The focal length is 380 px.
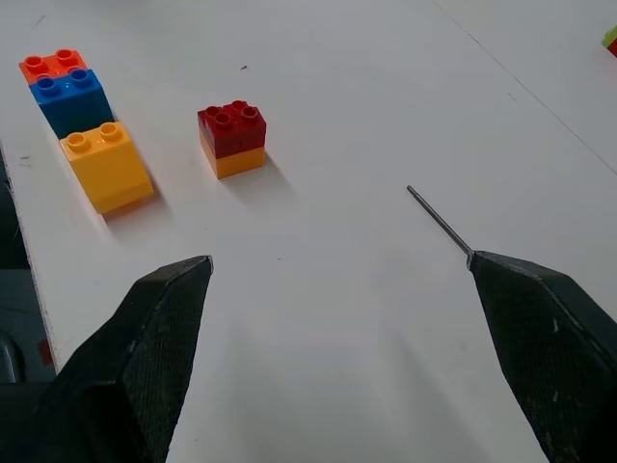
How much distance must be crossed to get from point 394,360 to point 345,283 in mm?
46

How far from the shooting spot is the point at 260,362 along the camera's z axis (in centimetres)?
17.2

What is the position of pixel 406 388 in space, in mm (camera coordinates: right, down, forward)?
(49, 75, 182)

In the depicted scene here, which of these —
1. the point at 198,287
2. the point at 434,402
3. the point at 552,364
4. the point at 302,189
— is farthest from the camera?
the point at 302,189

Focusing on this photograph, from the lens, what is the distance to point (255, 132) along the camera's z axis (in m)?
0.214

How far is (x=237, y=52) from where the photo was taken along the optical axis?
28.7cm

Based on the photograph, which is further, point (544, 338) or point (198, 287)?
point (198, 287)

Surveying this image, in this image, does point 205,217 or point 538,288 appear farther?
point 205,217

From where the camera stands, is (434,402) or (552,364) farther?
(434,402)

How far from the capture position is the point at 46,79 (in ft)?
0.632

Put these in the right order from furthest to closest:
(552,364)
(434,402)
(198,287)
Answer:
(434,402) > (198,287) > (552,364)

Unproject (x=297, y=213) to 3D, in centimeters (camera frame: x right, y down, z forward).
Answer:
(-0.4, -1.1, 22.7)

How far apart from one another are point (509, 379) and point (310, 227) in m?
0.151

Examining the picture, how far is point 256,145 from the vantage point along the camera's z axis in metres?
0.223

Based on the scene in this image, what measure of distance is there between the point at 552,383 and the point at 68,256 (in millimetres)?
209

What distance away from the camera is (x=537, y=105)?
326 millimetres

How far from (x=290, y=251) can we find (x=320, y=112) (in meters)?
0.112

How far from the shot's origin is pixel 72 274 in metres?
0.190

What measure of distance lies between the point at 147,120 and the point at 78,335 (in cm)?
13.7

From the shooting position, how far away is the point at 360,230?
0.227 metres

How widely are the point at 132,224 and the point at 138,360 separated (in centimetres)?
16.4

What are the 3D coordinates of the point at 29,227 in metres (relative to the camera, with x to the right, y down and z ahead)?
(-0.145, -0.002, 0.199)

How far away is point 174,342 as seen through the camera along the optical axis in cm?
7.5
